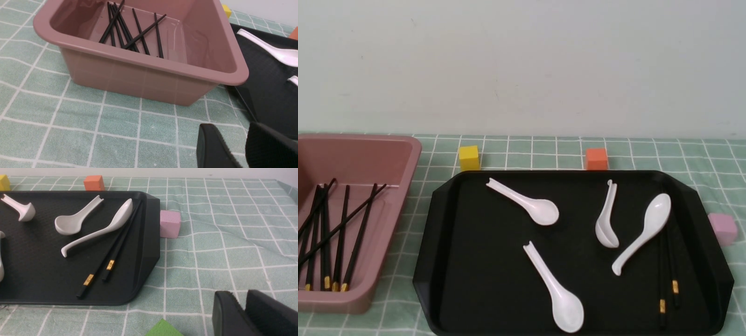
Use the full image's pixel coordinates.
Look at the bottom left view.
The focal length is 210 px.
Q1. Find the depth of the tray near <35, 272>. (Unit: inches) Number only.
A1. 12.1

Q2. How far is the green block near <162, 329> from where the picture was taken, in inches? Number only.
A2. 8.6

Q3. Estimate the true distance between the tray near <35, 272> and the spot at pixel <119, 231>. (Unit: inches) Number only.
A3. 5.8

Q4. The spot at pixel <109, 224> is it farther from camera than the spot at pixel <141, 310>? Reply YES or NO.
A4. YES

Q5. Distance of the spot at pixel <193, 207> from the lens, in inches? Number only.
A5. 17.1

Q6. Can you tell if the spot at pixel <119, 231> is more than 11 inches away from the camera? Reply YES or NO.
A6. YES

